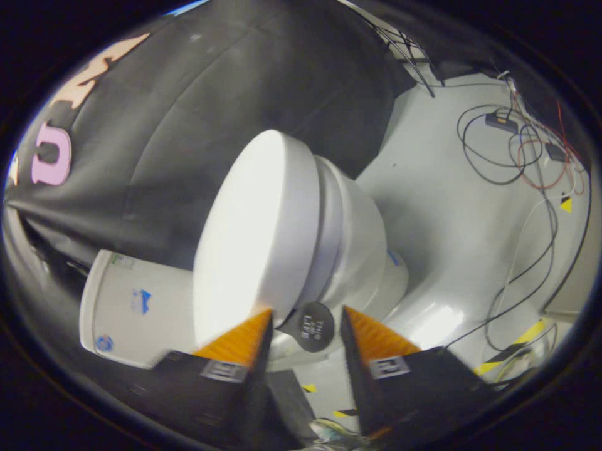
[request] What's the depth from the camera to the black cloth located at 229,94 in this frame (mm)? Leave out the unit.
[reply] 434
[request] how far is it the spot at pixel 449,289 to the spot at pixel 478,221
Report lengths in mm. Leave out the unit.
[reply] 191
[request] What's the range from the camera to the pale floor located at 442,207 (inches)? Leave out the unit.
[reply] 17.4
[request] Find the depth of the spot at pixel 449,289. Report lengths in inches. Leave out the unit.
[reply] 13.2
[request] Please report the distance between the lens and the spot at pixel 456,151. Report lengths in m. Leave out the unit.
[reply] 0.440
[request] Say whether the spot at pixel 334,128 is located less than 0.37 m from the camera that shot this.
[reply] no
